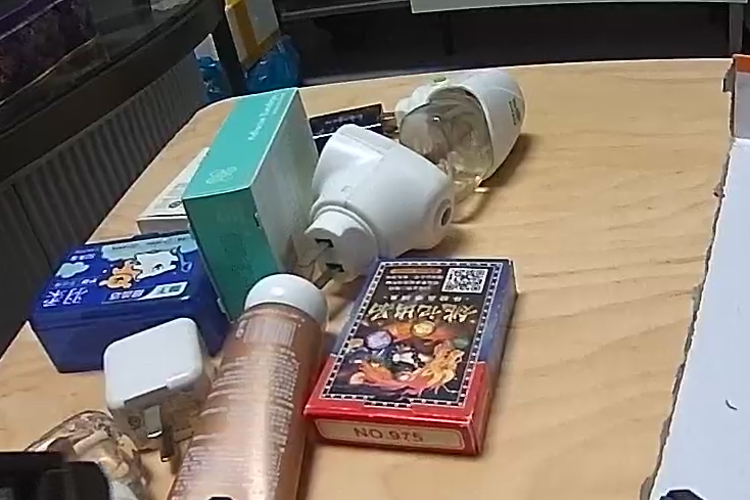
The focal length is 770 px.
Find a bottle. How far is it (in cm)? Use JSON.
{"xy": [464, 120], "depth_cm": 36.6}
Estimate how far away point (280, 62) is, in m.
1.42
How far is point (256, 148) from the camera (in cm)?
30.8
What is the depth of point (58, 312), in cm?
30.5
